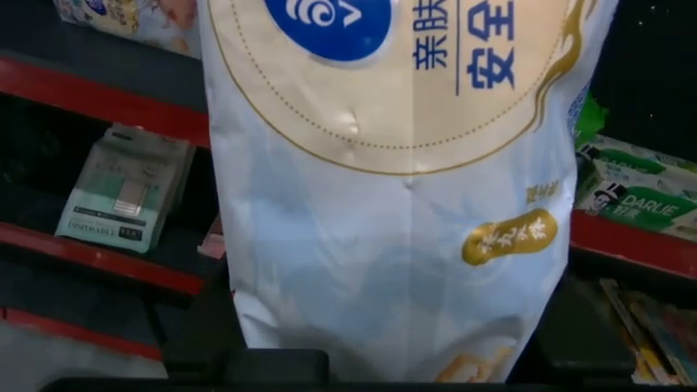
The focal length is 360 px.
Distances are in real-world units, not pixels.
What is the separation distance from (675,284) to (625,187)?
0.695m

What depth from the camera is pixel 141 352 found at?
3.247 ft

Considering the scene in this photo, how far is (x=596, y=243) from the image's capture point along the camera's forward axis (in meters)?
0.428

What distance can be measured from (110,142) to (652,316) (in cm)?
125.4

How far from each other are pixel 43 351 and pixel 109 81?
1.011 metres

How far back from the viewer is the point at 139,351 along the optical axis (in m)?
0.987

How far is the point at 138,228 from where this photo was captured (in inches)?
28.10

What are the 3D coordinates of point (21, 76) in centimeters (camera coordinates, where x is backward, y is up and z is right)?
(-42.2, 14.2, -38.7)

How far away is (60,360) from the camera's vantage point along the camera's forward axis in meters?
1.007

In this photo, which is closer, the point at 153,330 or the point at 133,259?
the point at 133,259

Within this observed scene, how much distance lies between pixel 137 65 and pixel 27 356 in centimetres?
103.8

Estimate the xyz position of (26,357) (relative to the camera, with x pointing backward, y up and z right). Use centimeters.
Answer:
(-100.0, -44.5, -89.7)

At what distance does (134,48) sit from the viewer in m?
0.470

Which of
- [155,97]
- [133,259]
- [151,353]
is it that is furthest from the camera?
[151,353]

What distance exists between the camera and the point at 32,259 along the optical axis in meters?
1.049

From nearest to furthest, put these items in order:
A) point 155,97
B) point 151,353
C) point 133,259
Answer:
point 155,97 → point 133,259 → point 151,353

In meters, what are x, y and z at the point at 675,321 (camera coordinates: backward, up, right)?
(-0.829, -0.285, 0.745)

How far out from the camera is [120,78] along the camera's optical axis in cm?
42.2

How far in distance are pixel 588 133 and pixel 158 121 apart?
46.7 centimetres

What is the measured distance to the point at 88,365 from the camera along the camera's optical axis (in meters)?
1.009

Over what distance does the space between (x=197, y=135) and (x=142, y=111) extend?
72 mm

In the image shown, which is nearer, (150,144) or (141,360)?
(150,144)

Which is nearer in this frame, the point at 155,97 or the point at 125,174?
the point at 155,97
